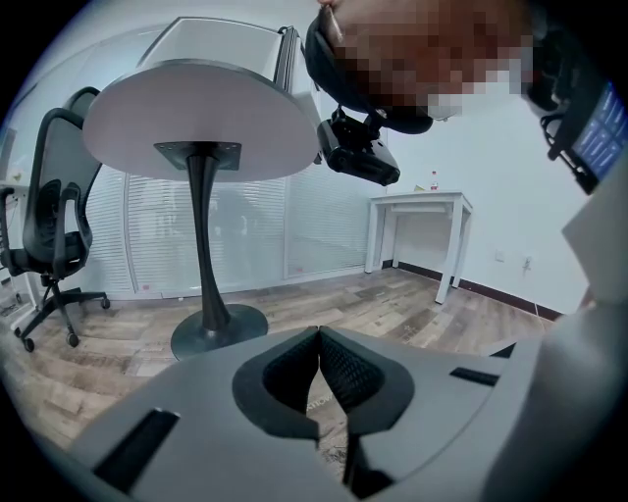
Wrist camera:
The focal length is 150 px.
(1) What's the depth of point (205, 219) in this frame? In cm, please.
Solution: Point (205, 219) sits about 43.4 cm away.
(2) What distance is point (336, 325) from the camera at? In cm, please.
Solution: Close to 64.6 cm.
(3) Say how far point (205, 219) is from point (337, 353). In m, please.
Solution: Just about 0.556 m.
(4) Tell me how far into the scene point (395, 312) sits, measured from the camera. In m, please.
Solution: It's 0.751 m away.
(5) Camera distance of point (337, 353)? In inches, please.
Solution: The depth is 3.1 in.
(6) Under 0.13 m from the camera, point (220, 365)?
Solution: yes
